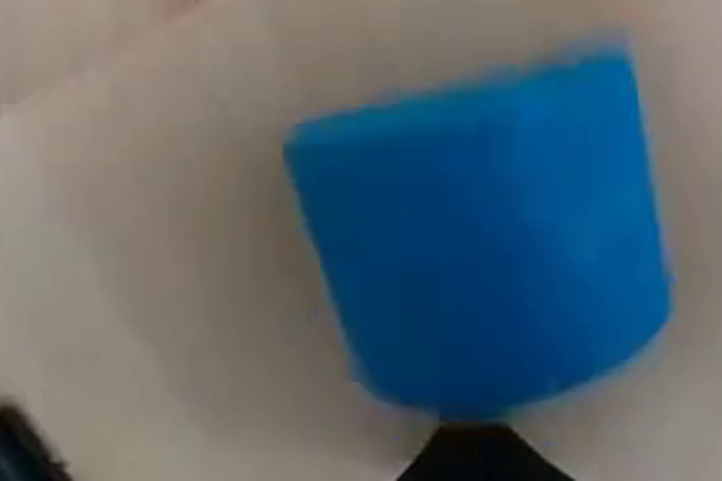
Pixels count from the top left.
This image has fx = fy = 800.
From the image, the width of the stray blue block is estimated at 36 millimeters.
The camera sees the stray blue block at a depth of 80 millimeters.
